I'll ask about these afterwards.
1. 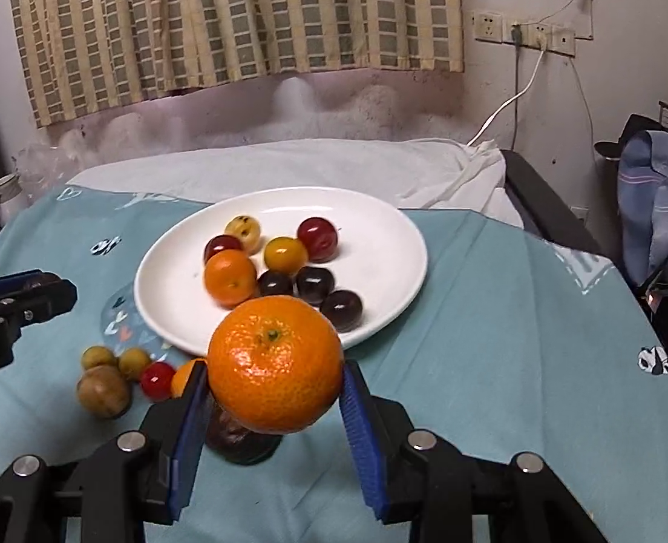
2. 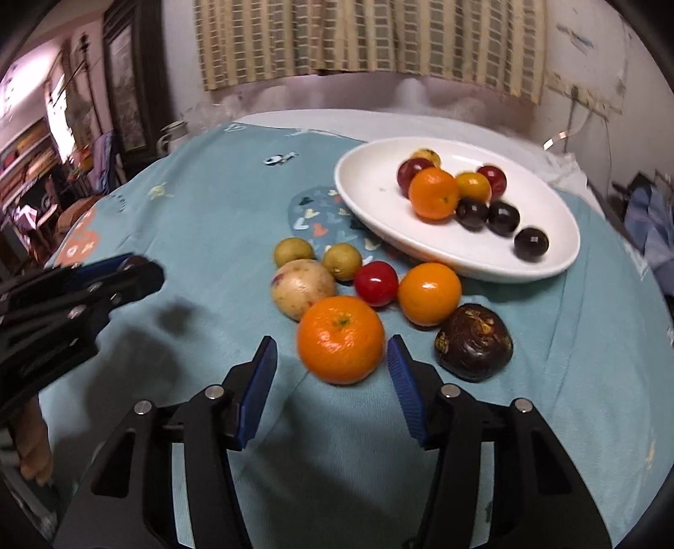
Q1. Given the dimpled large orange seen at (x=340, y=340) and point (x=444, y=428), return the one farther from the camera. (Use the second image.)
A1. the dimpled large orange seen at (x=340, y=340)

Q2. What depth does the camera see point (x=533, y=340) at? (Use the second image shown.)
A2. 13.3 cm

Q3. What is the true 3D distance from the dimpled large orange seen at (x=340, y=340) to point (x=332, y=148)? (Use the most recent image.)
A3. 32.3 cm

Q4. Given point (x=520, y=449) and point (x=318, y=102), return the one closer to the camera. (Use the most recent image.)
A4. point (x=520, y=449)

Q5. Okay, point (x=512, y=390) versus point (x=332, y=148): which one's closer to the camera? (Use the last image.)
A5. point (x=512, y=390)

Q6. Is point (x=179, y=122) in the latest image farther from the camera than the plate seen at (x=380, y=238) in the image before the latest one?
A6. yep

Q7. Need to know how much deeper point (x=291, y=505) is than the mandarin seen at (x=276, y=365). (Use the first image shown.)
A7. 7.1 cm

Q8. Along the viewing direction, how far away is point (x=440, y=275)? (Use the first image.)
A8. 30.2 cm

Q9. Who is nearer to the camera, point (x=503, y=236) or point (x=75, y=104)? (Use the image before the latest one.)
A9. point (x=503, y=236)

